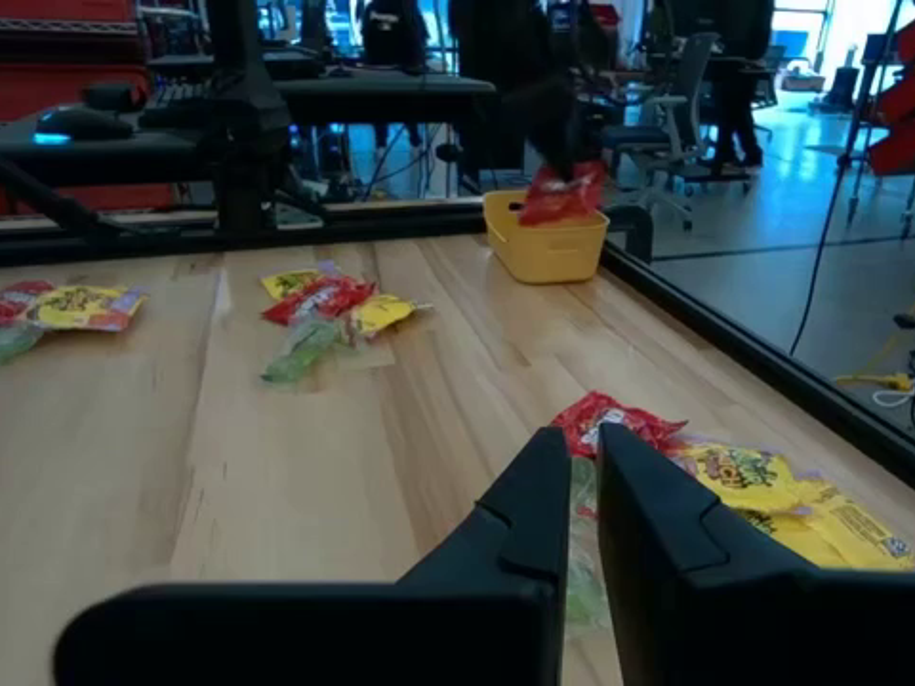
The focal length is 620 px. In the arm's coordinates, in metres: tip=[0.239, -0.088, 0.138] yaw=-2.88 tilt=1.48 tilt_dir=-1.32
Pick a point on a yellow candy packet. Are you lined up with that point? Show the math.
Yellow candy packet: pixel (872, 549)
Spot straight below the gripper: below the picture
Offset right in the picture ≈ 0.166 m
Offset up in the picture ≈ 0.130 m
Picture right, in the arm's axes = (cos(yaw), sin(yaw)) = (cos(-2.88), sin(-2.88)) = (-0.966, -0.259)
Picture up, in the arm's axes = (-sin(yaw), cos(yaw)) = (0.259, -0.966)
Move = offset right · picture right + offset up · picture up = 0.166 · (-0.966, -0.259) + 0.130 · (0.259, -0.966) = (-0.127, -0.169) m
Goal = tip + move = (0.239, -0.088) + (-0.127, -0.169) = (0.112, -0.257) m
Length of the move = √((-0.127)² + (-0.169)²) = 0.211 m
Lined up (within 0.02 m)? 0.211 ≥ 0.02, so no
